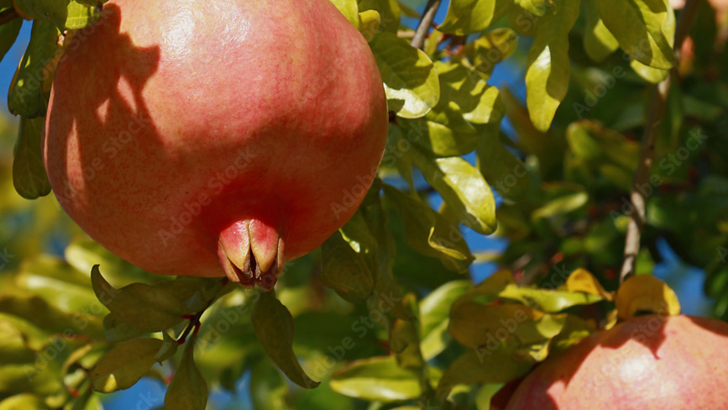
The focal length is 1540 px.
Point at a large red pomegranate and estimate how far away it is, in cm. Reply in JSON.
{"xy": [215, 121], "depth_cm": 38.9}
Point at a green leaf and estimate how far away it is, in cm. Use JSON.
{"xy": [552, 56], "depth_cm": 48.5}
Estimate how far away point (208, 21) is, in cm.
39.5
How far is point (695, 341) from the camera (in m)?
0.486
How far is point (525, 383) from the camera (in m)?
0.509
